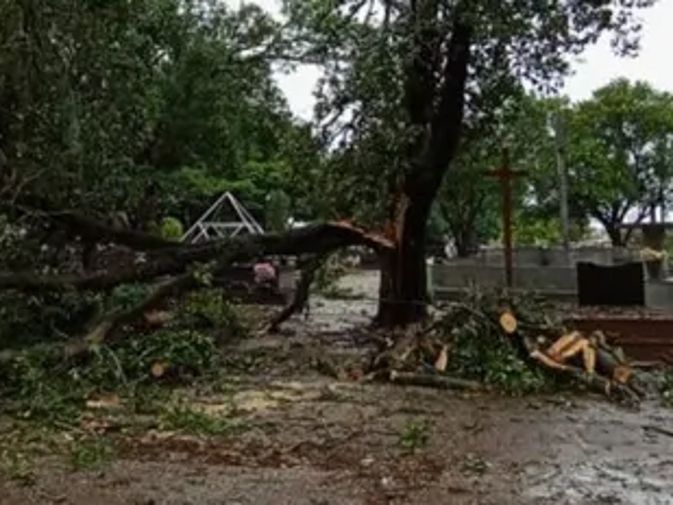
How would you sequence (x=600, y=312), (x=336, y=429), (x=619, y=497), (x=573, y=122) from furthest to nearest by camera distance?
(x=573, y=122) → (x=600, y=312) → (x=336, y=429) → (x=619, y=497)

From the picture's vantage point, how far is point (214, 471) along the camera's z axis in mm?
4711

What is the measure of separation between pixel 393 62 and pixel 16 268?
3.91 m

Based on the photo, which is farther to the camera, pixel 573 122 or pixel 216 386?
pixel 573 122

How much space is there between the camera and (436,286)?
1090 cm

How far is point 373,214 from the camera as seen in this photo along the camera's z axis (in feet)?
29.2

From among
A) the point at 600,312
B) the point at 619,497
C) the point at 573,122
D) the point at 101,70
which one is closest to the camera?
the point at 619,497

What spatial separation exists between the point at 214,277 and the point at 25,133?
9.09 ft

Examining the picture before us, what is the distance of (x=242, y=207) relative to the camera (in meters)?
11.4

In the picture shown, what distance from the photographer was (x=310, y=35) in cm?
786

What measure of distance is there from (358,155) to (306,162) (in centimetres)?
65

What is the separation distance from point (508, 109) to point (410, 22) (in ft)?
5.93

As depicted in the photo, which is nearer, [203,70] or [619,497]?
[619,497]

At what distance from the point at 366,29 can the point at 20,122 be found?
10.3 ft

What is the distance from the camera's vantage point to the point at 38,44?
6426 mm

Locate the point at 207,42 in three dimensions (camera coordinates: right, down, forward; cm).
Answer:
(-131, -215, 837)

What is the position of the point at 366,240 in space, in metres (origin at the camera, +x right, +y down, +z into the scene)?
(0.30, -0.16, 9.09)

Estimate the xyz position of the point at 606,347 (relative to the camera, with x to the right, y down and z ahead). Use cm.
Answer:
(224, 74, 749)

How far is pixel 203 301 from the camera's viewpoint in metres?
8.16

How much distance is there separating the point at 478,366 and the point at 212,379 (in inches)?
86.3

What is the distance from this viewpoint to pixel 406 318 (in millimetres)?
9251

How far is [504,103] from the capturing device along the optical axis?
8554 mm

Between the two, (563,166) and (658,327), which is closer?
(658,327)
